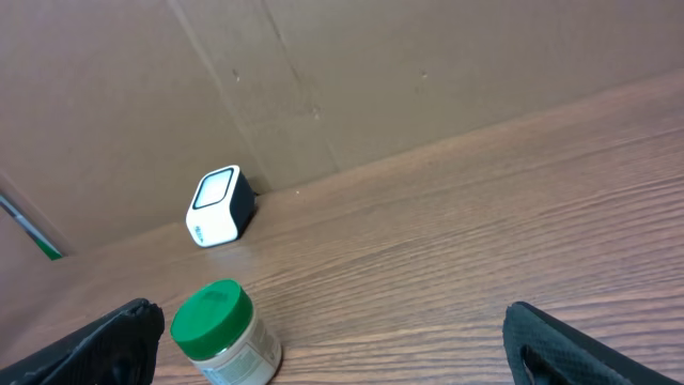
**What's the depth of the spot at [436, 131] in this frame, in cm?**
59.3

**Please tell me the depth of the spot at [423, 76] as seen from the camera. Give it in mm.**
552

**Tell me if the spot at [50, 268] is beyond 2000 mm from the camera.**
no

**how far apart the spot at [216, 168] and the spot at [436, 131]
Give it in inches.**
16.9

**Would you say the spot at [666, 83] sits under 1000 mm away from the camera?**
yes

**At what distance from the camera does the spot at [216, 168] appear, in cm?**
69.6

